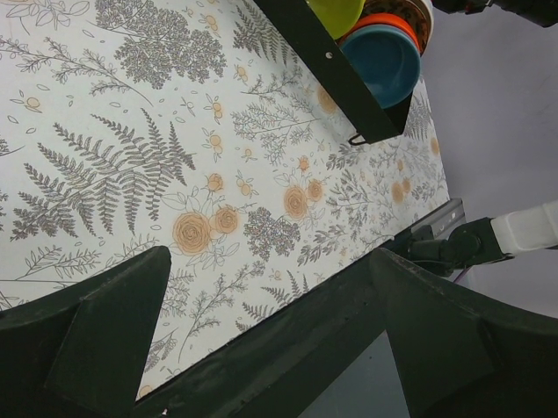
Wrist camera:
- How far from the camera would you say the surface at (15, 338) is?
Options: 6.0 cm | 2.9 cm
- 6.0 cm
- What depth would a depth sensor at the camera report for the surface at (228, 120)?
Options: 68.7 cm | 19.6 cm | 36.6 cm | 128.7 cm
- 36.6 cm
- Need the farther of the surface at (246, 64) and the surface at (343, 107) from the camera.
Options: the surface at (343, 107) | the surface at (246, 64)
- the surface at (343, 107)
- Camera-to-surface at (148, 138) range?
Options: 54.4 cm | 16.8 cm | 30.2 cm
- 30.2 cm
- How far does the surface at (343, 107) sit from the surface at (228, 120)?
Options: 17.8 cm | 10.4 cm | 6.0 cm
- 17.8 cm
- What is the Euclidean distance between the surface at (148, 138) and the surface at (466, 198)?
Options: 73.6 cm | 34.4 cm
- 73.6 cm
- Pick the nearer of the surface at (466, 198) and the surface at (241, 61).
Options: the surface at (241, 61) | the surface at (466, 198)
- the surface at (241, 61)
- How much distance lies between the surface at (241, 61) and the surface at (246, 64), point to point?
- 0.8 cm.
